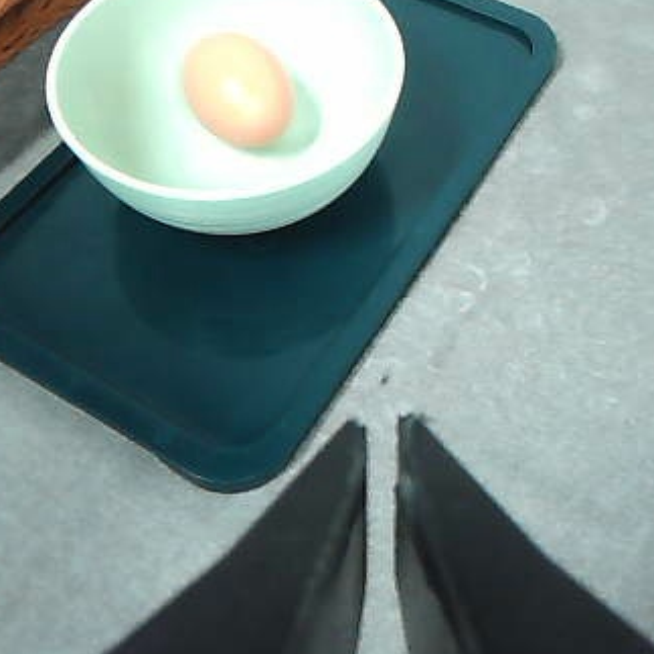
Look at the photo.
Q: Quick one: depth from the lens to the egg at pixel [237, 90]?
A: about 38.5 centimetres
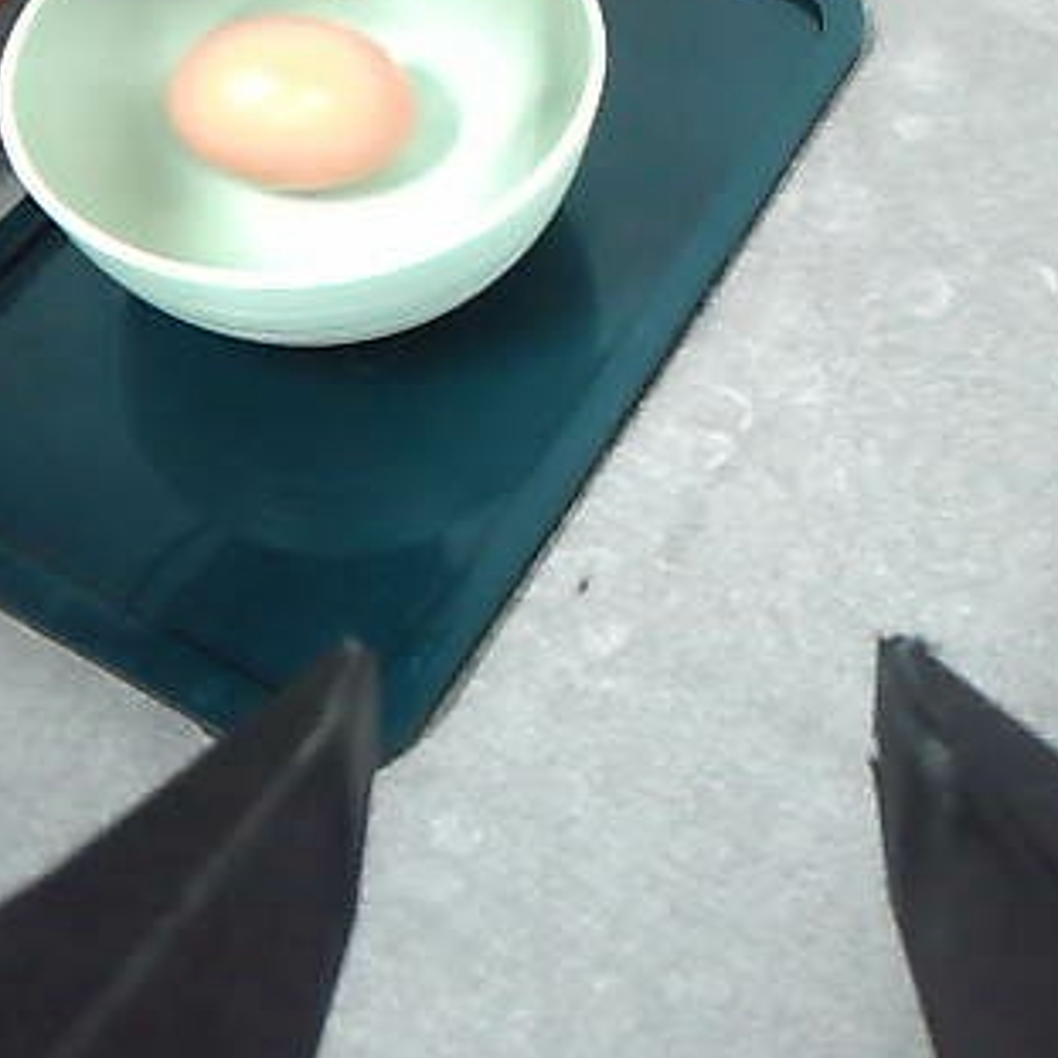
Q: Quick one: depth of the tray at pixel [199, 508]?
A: about 34.6 centimetres
